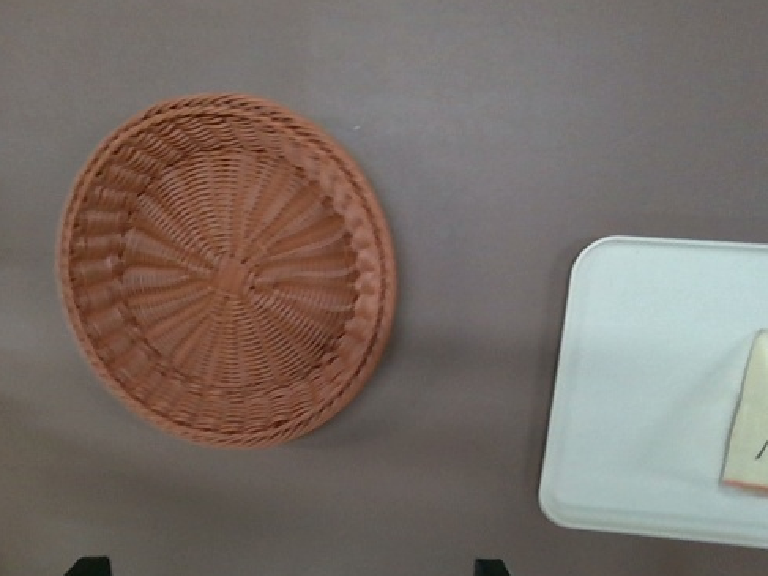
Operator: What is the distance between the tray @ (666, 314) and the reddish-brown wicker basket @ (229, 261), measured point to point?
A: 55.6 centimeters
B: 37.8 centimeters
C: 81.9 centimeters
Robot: B
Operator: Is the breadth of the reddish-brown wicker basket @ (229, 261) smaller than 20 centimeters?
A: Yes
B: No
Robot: B
